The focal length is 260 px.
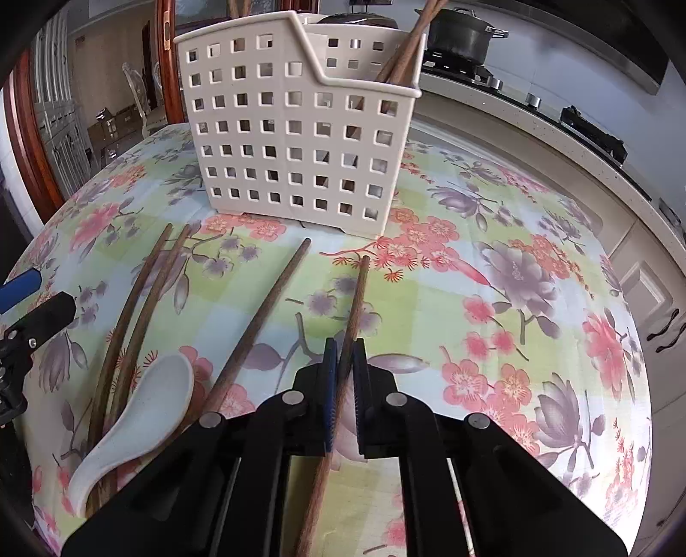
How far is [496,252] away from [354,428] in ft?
0.580

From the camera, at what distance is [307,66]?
3.91 inches

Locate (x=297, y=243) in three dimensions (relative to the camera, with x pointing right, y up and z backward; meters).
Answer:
(-0.033, 0.028, -0.181)

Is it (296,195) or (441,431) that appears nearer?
(441,431)

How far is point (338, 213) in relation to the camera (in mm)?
174

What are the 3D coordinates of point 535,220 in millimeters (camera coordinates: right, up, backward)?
(220, 72, -242)

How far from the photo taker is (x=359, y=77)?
6.14 inches

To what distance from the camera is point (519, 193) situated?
279 millimetres

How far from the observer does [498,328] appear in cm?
14.9

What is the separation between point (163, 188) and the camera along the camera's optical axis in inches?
8.91

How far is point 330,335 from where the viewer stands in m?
0.139

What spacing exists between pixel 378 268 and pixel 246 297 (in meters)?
0.086

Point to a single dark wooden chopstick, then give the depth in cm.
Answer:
[266, 313], 14.3 cm

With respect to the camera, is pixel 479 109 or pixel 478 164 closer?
pixel 478 164

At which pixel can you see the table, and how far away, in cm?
[493,223], 22.3 cm

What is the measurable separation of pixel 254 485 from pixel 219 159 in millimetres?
184

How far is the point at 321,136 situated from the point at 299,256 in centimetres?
7.5

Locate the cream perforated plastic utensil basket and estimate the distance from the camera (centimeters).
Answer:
(296, 142), 13.8 centimeters

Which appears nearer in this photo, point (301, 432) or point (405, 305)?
point (301, 432)

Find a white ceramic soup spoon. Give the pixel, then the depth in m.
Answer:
(146, 403), 0.090 m

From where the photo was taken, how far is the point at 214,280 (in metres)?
0.156
